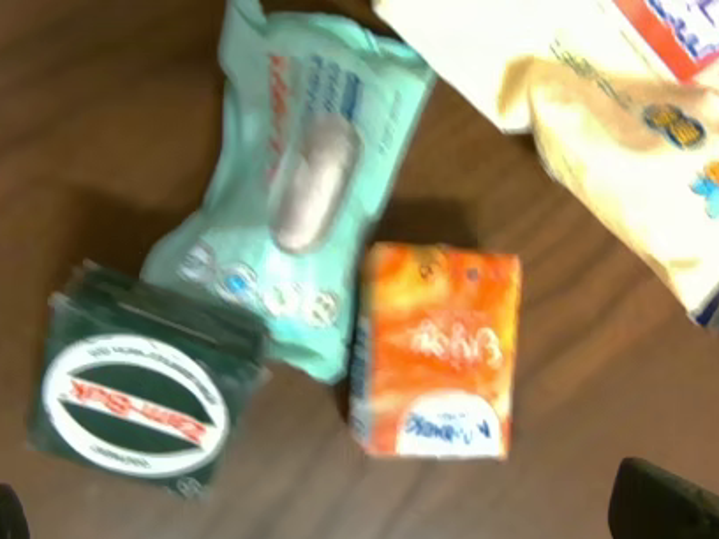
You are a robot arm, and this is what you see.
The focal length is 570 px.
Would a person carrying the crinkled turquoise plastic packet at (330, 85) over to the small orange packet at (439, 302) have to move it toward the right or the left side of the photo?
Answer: right
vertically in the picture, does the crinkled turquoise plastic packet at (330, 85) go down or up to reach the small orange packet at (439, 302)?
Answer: down
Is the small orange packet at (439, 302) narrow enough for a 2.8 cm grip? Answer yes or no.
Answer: no
